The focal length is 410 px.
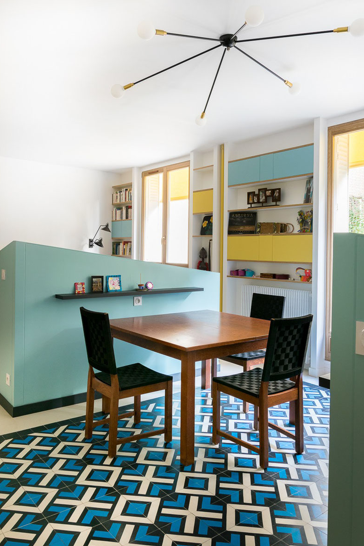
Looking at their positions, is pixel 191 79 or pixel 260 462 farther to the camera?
pixel 191 79

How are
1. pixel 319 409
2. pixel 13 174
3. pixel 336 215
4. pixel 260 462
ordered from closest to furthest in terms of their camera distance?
pixel 260 462
pixel 319 409
pixel 336 215
pixel 13 174

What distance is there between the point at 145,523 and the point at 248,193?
14.1ft

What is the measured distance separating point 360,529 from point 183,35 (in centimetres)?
279

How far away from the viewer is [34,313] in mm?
3452

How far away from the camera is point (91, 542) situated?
1.92 meters

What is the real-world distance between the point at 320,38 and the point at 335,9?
0.97 ft

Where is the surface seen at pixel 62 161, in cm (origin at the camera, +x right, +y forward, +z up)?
(-205, 712, 191)

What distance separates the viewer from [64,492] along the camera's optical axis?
7.56ft

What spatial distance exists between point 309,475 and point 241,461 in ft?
1.39

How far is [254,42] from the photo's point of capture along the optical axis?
307cm

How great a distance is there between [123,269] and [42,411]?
143 cm

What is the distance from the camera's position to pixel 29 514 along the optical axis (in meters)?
2.11

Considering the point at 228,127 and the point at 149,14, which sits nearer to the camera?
the point at 149,14

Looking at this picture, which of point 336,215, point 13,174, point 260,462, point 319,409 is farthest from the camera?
point 13,174

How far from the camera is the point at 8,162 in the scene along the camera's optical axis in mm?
6876

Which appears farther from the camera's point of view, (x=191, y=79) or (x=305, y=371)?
(x=305, y=371)

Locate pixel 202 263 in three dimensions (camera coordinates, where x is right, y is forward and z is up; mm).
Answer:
(308, 6328, 152)

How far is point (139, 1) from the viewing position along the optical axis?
8.52 feet

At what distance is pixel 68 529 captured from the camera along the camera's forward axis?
2001 mm

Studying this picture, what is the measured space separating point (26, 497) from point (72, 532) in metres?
0.43

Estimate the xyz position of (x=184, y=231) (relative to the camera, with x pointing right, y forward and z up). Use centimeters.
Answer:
(4, 681, 67)

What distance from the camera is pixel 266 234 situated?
5.27 meters
